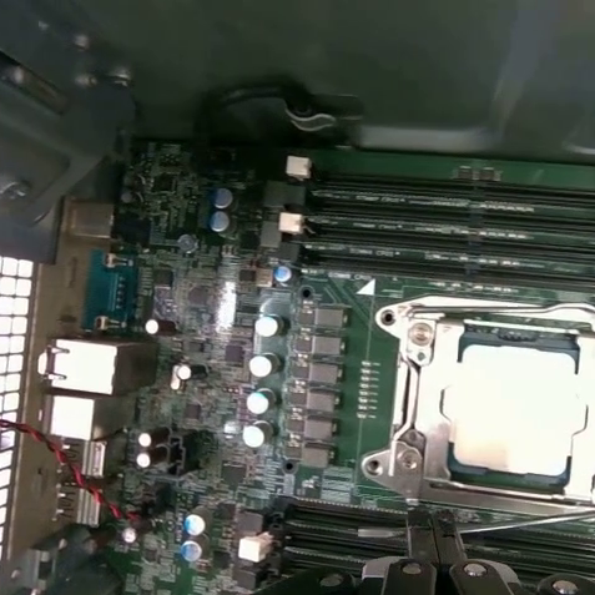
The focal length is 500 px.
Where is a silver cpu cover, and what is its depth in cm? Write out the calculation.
Position in the image: (489, 399)
Opposite edges: (504, 509), (521, 303)
Size in pixels = sqrt((521 - 504)^2 + (509 - 303)^2) = 207 px
True size: about 7.4 cm
Distance = focal length * true size / size in pixels = 500 * 7.4 / 207 = 17.9 cm
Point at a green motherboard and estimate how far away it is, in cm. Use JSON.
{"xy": [201, 268], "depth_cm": 19.7}
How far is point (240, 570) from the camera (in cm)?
17.5
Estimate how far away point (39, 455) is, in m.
0.176
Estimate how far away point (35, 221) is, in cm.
15.5
